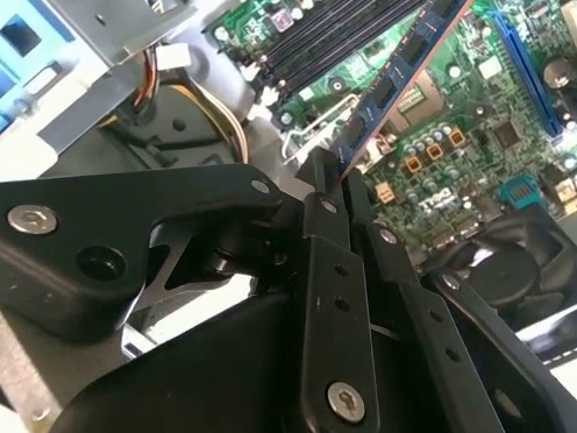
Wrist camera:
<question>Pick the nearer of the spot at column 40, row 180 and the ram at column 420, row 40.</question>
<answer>the spot at column 40, row 180</answer>
